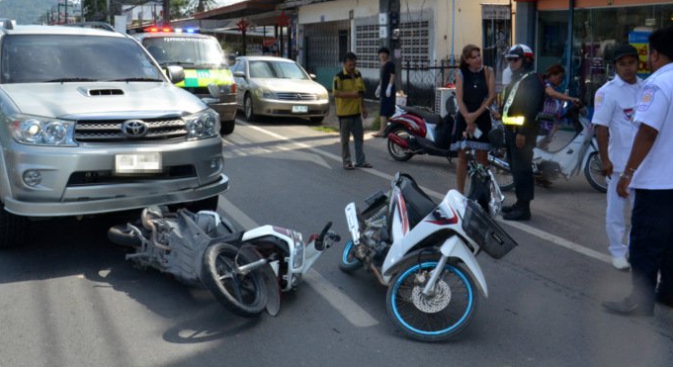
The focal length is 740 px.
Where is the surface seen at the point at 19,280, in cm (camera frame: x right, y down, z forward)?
(-232, 71, 533)

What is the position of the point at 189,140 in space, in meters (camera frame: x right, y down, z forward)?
(-1.20, -0.35, 5.98)

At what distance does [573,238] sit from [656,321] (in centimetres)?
213

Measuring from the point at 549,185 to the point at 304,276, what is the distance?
501cm

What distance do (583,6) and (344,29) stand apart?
11818mm

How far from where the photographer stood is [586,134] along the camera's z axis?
357 inches

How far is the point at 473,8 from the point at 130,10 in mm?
52128

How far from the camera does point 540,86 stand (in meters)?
7.19

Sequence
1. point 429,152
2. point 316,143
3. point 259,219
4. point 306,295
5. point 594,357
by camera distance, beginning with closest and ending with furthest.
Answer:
point 594,357 → point 306,295 → point 259,219 → point 429,152 → point 316,143

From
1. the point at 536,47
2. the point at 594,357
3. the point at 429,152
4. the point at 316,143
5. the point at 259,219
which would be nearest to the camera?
the point at 594,357

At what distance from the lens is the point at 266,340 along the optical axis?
4.32 meters

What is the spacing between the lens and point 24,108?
559cm

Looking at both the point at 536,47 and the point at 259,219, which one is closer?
the point at 259,219

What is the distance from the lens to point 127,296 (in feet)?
16.6

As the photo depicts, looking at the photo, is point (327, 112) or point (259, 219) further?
point (327, 112)

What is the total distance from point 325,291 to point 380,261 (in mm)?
554

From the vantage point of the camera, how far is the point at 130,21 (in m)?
63.2

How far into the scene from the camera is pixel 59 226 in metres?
6.95

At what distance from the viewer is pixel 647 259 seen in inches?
188

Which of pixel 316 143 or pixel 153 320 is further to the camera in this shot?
pixel 316 143

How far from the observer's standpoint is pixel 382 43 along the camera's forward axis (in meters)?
15.7

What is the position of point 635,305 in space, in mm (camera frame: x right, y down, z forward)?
(1943, 789, 4821)

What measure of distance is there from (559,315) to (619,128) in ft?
6.41
